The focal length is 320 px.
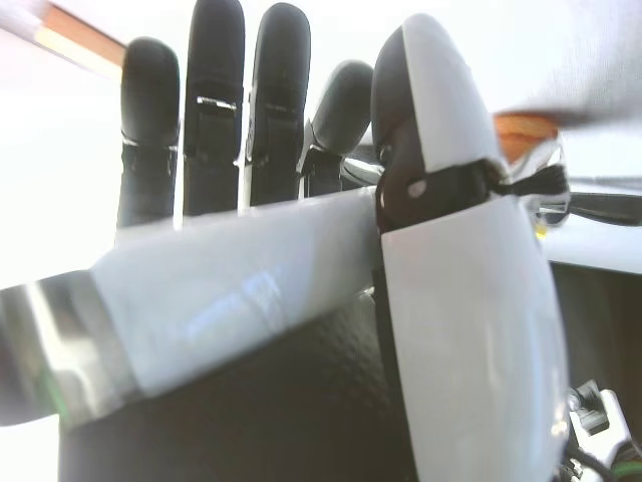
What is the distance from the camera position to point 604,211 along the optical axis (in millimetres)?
215

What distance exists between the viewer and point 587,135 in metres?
0.168

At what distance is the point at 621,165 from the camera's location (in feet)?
0.610

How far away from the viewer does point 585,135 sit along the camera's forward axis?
0.169m

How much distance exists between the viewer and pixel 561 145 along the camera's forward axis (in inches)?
7.16

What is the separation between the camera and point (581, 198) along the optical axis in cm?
22.2

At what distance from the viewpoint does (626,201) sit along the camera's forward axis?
206mm
